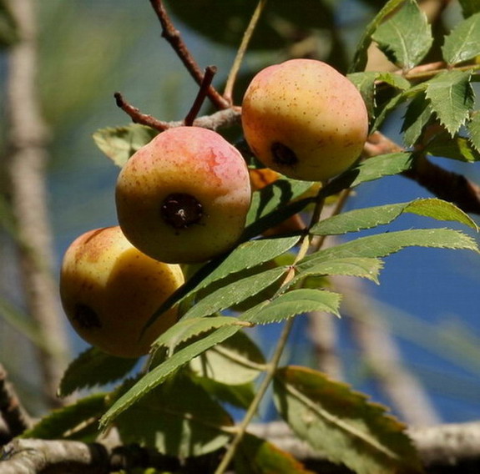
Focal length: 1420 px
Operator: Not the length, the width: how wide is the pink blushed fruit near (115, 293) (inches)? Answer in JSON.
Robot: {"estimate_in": 1.1}
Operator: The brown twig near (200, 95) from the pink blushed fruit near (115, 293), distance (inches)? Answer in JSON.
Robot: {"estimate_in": 1.9}
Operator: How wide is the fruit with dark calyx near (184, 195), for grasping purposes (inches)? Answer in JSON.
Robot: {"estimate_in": 1.1}
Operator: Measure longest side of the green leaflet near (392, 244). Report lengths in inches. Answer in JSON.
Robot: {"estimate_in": 1.4}
